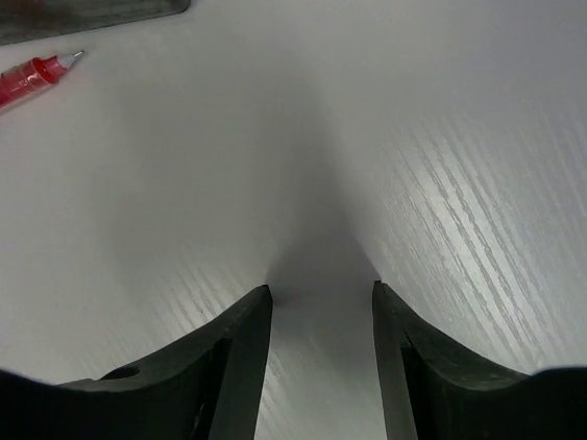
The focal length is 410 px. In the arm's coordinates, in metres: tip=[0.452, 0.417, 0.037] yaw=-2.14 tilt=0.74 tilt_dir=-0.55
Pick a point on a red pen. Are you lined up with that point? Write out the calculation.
Red pen: pixel (33, 76)
Where the gripper would land if lowered straight down: (321, 290)
Gap right in the picture ≈ -0.093 m
Gap up in the picture ≈ 0.076 m
Picture right, in the arm's axes = (cos(yaw), sin(yaw)) = (cos(-2.14), sin(-2.14)) = (-0.539, -0.842)
Picture up, in the arm's axes = (-sin(yaw), cos(yaw)) = (0.842, -0.539)
Move = gap right * picture right + gap up * picture up = -0.093 * (-0.539, -0.842) + 0.076 * (0.842, -0.539) = (0.114, 0.037) m
Goal = tip + move = (0.452, 0.417) + (0.114, 0.037) = (0.566, 0.454) m
Length of the move = sqrt(0.114^2 + 0.037^2) = 0.120 m
Lined up (within 0.02 m)? 0.120 >= 0.02, so no
